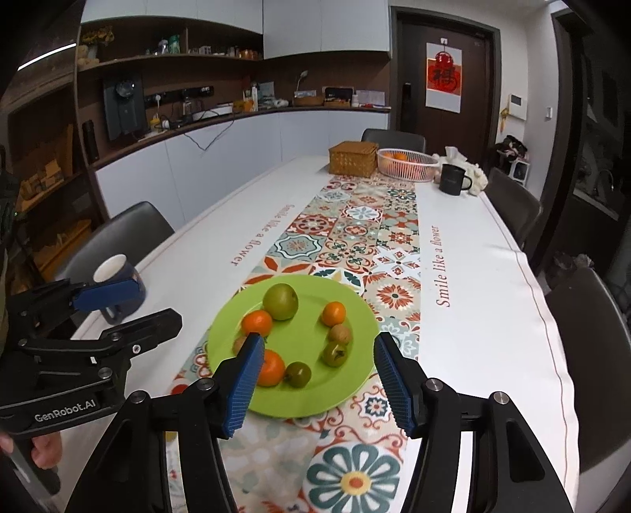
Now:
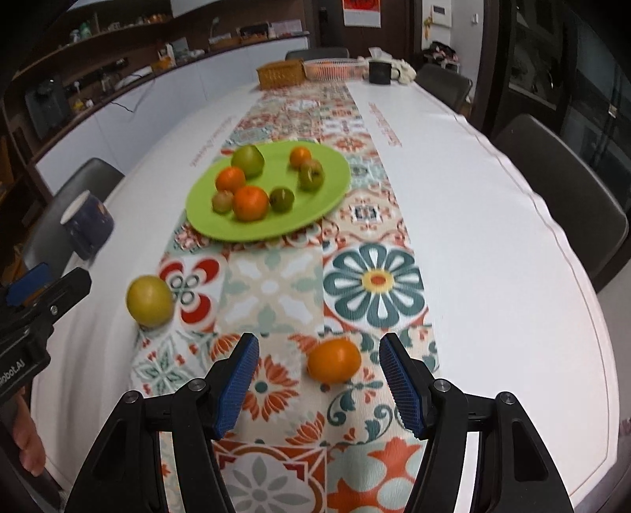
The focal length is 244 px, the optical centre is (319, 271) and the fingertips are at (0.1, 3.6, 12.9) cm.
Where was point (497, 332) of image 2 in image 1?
out of view
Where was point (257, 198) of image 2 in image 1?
[274, 367]
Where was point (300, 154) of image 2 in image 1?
[334, 313]
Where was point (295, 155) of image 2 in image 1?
[328, 313]
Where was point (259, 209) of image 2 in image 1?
[274, 379]
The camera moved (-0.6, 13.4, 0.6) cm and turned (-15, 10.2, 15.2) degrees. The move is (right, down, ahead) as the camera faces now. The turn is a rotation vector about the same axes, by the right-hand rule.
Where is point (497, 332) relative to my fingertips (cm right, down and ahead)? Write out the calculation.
In image 1: out of view, so can't triangulate
Depth ≈ 17.5 cm
Right of the camera ≈ 16.3 cm
Down from the camera ≈ 5.5 cm
Offset = (right, down, depth) - fingertips = (16.3, 5.5, 17.5) - (0.1, 3.6, 12.9) = (16.2, 1.9, 4.6) cm
Would the fingertips close on that exact spot? no
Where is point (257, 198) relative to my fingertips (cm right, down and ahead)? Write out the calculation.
In image 1: (274, 367)
Lens distortion: too large to triangulate
Depth ≈ 24.3 cm
Right of the camera ≈ -6.5 cm
Down from the camera ≈ -7.7 cm
Offset = (right, down, depth) - fingertips = (-6.5, -7.7, 24.3) - (0.1, 3.6, 12.9) = (-6.6, -11.3, 11.4) cm
Would the fingertips close on that exact spot? no
